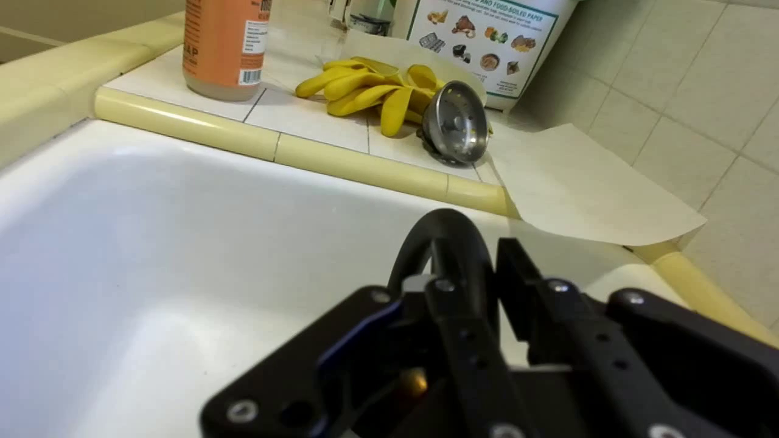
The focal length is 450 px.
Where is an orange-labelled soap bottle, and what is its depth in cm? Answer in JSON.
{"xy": [226, 28], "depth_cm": 35.9}
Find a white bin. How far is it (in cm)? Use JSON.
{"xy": [499, 31], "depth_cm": 60.0}
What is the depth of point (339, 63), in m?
0.49
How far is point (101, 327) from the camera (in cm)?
32.6
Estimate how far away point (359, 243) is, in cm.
39.2
